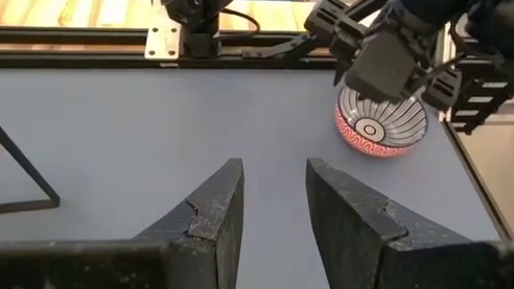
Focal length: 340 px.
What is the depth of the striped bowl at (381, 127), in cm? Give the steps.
Real size ≈ 12.0 cm
Opposite edges: (335, 117), (425, 131)
Size in the image = √((425 − 335)² + (131 − 117)²) = 91 px
Depth = focal length × real size ÷ size in the image = 340 × 12.0 ÷ 91 = 44.8 cm
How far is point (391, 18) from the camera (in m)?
0.308
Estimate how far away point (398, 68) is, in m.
0.300
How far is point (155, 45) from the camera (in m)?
0.505
